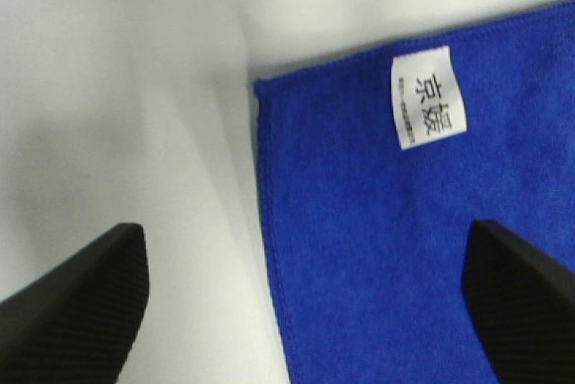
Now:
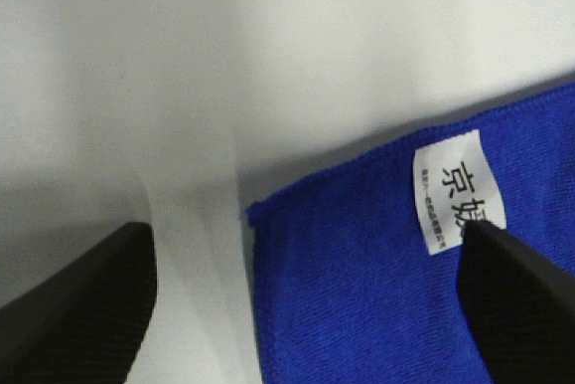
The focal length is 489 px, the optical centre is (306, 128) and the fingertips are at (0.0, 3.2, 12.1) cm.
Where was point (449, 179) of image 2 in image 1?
[422, 88]
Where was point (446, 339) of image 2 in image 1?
[415, 226]
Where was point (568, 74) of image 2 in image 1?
[531, 5]
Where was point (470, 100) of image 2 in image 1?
[443, 21]
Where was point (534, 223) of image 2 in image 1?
[496, 135]
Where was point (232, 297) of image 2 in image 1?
[239, 164]
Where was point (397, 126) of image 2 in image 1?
[379, 37]
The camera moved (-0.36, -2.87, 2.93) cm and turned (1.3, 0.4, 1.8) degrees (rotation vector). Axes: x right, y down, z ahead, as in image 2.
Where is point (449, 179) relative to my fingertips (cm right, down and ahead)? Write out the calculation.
Match in image 1: (422, 88)
Lens distortion: small
With the camera's turn undone = (422, 88) rotated by (-1.3, -0.4, -1.8) degrees = (417, 96)
Parallax in y = 96 - 179 = -83 px
Pixels from centre = 96 - 128 = -32 px
Depth = (focal length * move down - pixels from centre * move ahead) / parallax = (489 * (-2.87) - (-32) * 2.93) / (-83) = (-1403.43 - (-93.76)) / (-83) = -1309.67 / (-83) = 15.8 cm
Right of the camera = (x - centre x) * depth / focal length = (449 - 306) * 15.8 / 489 = 4.6 cm
Down from the camera = (y - centre y) * depth / focal length = (179 - 128) * 15.8 / 489 = 1.6 cm
From the fingertips = (right, down, depth) - fingertips = (4.6, 1.6, 15.8) - (0.0, 3.2, 12.1) = (4.6, -1.6, 3.7) cm
Would closing now pinch that exact spot? no
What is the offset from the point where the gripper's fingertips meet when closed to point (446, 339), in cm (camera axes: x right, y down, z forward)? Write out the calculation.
Match in image 1: (415, 226)
Lens distortion: small
With the camera's turn undone = (415, 226) rotated by (-1.3, -0.4, -1.8) degrees = (415, 234)
Parallax in y = 234 - 339 = -105 px
Pixels from centre = 234 - 128 = 106 px
Depth = (focal length * move down - pixels from centre * move ahead) / parallax = (489 * (-2.87) - 106 * 2.93) / (-105) = (-1403.43 - 310.58) / (-105) = -1714.01 / (-105) = 16.3 cm
Right of the camera = (x - centre x) * depth / focal length = (446 - 306) * 16.3 / 489 = 4.7 cm
Down from the camera = (y - centre y) * depth / focal length = (339 - 128) * 16.3 / 489 = 7.0 cm
From the fingertips = (right, down, depth) - fingertips = (4.7, 7.0, 16.3) - (0.0, 3.2, 12.1) = (4.7, 3.8, 4.2) cm
Would closing now pinch that exact spot? no
